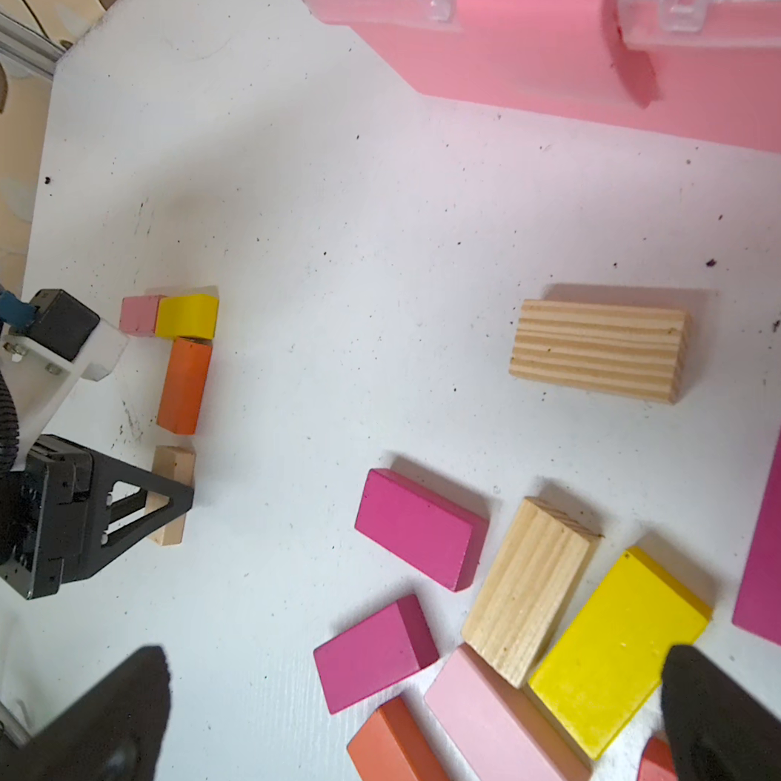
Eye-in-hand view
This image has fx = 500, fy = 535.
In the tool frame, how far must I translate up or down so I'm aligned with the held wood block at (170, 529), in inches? 5.3 inches down
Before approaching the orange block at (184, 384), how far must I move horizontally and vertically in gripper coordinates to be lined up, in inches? 6.1 inches to the left / 2.2 inches down
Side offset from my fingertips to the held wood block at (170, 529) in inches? 6.3 inches to the left
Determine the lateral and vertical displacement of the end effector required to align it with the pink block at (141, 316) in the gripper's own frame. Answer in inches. 8.2 inches to the left / 1.3 inches down
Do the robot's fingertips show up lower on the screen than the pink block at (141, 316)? yes
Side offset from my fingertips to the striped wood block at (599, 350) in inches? 2.7 inches to the right
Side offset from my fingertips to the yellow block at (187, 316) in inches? 6.2 inches to the left
